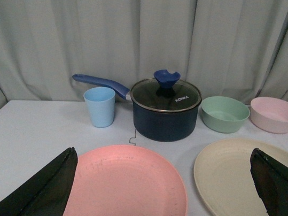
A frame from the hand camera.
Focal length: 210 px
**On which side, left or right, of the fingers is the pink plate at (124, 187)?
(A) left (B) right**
(A)

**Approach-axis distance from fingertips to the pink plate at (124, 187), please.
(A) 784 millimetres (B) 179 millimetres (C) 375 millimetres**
(B)

